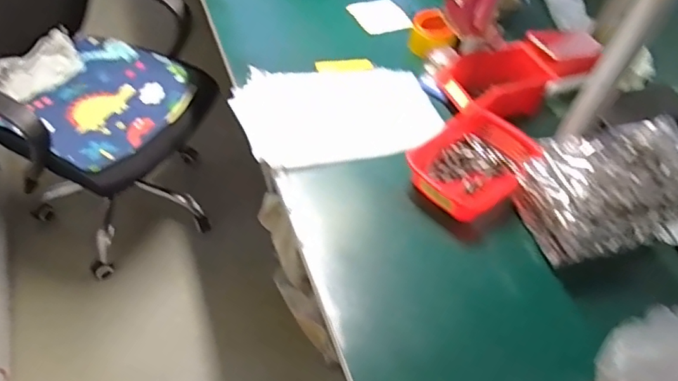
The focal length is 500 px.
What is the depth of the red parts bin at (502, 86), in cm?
95.6
